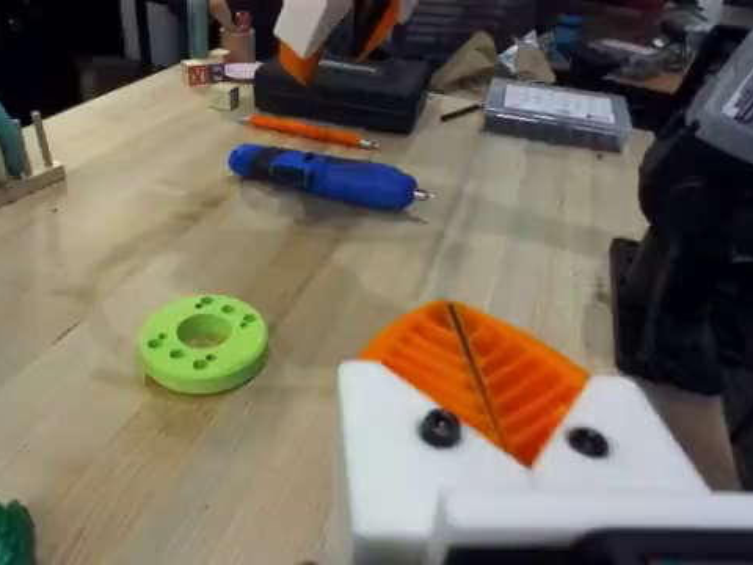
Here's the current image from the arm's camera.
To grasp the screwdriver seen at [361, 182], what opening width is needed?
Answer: about 4.2 cm
